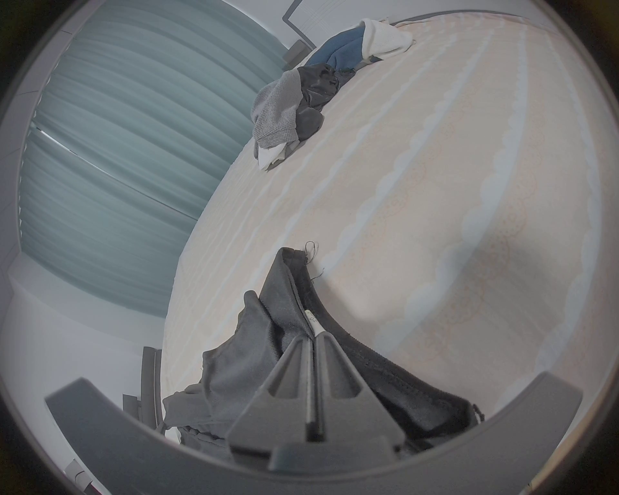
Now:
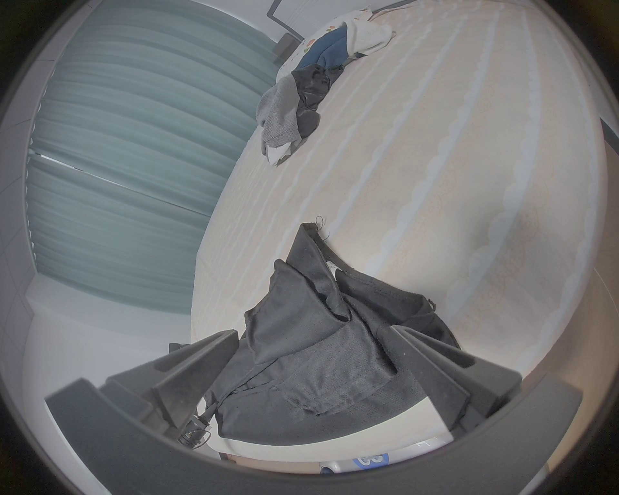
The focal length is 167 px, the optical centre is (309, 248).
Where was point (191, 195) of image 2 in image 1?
[180, 195]
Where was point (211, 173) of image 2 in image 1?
[205, 174]
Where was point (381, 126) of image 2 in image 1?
[405, 127]
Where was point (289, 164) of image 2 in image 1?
[280, 169]
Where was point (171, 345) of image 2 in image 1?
[146, 349]
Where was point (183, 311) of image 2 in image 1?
[160, 314]
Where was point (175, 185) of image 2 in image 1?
[165, 182]
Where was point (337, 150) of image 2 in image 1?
[343, 155]
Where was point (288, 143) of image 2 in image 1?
[282, 145]
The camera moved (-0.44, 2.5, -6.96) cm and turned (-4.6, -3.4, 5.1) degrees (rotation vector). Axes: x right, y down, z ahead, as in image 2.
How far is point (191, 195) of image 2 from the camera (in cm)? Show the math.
Match in image 1: (180, 195)
Lens distortion: too large to triangulate
Depth by eye ≈ 129.9 cm
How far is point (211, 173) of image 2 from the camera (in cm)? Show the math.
Match in image 1: (205, 174)
Lens distortion: too large to triangulate
Depth by eye ≈ 128.6 cm
